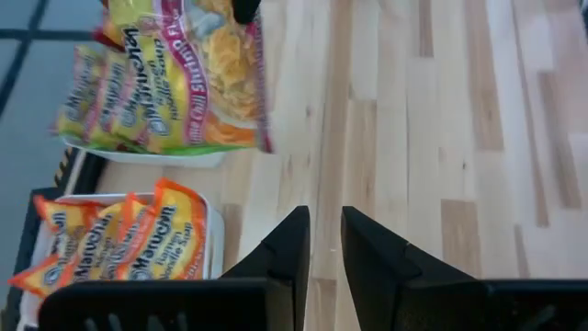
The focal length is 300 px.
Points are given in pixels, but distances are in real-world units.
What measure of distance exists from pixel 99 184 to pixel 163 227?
0.223 metres

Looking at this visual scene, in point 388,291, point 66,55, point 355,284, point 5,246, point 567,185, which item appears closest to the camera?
point 388,291

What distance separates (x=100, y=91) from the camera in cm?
37.4

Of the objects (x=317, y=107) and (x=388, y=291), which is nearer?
(x=388, y=291)

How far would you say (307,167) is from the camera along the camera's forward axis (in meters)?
0.425

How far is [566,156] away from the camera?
39.9cm

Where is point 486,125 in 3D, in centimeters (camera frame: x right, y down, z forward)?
(27.2, -6.2, 42.3)

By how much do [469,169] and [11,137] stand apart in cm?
190.2

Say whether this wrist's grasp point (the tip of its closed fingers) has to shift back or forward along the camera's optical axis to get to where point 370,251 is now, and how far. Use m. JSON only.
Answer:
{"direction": "back", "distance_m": 0.037}

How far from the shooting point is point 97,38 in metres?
0.400

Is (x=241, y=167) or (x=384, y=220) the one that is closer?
(x=384, y=220)

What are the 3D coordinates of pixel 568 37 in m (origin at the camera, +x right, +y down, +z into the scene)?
(0.421, -0.203, 0.457)

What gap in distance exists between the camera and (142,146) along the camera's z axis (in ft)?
1.252

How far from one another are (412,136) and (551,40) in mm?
279

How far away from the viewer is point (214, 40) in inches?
8.31

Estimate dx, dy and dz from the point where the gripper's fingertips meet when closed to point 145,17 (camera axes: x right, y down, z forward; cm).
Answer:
(-12.0, -12.8, 10.4)

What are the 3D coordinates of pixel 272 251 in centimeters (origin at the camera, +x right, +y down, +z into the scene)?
(-0.6, 2.0, 7.1)

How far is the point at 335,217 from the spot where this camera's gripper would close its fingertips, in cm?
29.6

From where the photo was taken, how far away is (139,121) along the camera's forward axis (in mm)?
362

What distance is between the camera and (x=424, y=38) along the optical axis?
1.571 ft

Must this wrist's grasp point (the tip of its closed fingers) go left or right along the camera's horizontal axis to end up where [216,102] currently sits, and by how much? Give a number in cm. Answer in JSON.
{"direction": "left", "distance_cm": 7.5}

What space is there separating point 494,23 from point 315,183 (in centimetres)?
39.6

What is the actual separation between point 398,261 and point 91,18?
2.094 metres

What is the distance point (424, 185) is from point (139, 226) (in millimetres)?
347

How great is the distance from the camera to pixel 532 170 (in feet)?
1.303

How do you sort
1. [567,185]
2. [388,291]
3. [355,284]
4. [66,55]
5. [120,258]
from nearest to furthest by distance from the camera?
[388,291] < [355,284] < [120,258] < [567,185] < [66,55]

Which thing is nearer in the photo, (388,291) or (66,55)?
(388,291)
